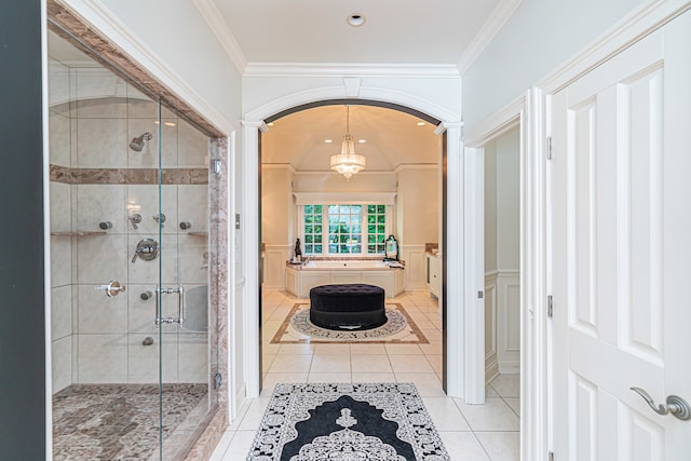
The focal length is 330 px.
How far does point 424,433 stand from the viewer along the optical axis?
91.2 inches

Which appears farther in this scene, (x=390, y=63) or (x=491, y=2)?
(x=390, y=63)

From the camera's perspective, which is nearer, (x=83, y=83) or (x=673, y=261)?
(x=673, y=261)

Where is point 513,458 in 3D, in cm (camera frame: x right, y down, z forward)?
(106, 143, 208)

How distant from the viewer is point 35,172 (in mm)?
780

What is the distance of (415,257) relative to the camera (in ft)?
23.7

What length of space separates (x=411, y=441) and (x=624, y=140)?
6.92 ft

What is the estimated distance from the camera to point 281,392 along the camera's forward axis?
2920mm

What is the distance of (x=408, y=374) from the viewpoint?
10.8 ft

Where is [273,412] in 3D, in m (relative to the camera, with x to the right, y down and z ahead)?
(-0.56, 1.43, 2.59)

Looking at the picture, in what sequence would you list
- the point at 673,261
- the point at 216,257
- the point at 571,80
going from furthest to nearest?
the point at 216,257, the point at 571,80, the point at 673,261

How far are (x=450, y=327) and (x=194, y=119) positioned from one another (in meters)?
2.53

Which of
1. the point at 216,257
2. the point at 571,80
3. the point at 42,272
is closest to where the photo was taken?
the point at 42,272

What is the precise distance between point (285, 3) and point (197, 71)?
0.68 metres

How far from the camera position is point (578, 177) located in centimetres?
142

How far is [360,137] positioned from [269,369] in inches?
192

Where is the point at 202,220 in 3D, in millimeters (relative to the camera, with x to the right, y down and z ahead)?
(-1091, -74, 2521)

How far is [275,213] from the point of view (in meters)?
7.20

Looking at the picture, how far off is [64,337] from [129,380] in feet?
1.71

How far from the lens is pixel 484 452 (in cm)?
214

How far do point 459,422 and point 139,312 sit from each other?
250cm

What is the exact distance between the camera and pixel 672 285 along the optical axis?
1019mm
